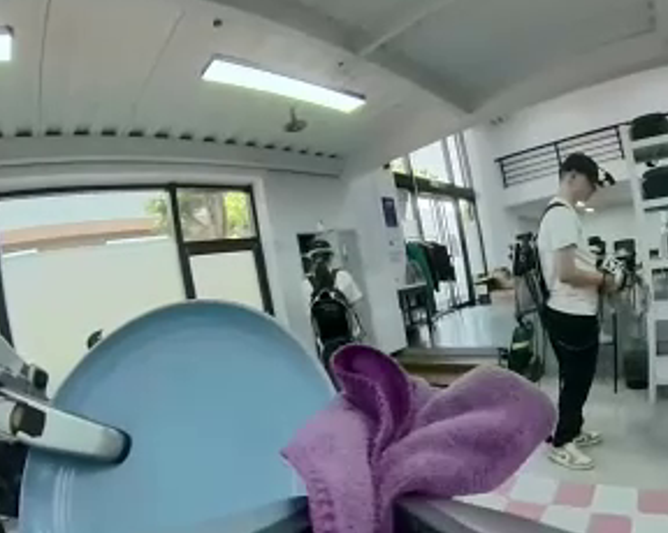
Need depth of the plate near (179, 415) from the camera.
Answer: 8.3 in.
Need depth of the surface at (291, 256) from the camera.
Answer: 158.9 in.
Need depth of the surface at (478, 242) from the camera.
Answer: 269.0 in.
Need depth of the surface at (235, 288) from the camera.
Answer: 154.1 in.
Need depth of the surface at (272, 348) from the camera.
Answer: 8.4 in.
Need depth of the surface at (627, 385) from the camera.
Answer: 82.3 in.
